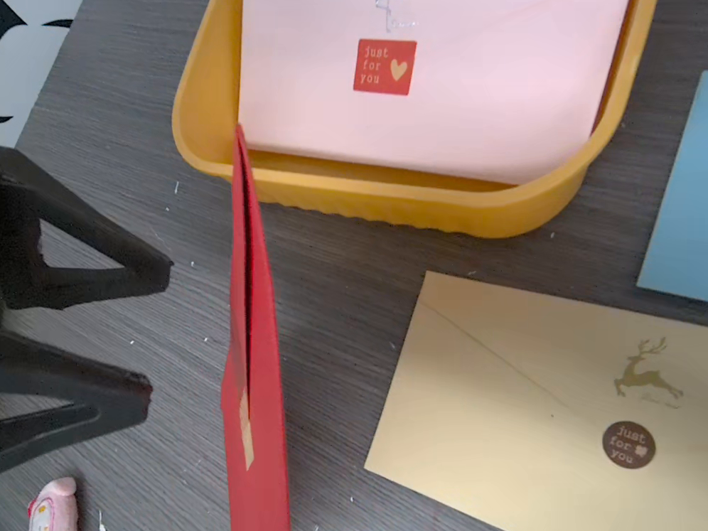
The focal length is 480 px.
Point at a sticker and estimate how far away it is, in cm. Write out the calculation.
Pixel: (382, 55)
Edges: (357, 63), (413, 68)
Apparent span = sqrt((413 - 357)**2 + (68 - 63)**2) = 56 px
Physical span ~ 3.3 cm
Depth = focal length * physical span / apparent span = 480 * 3.3 / 56 = 28.3 cm
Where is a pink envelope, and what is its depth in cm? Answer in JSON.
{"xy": [430, 49], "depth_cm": 25.7}
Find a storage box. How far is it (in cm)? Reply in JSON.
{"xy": [406, 197], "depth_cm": 22.9}
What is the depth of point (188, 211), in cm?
37.4
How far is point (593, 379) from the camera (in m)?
0.23
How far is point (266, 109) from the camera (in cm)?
32.4
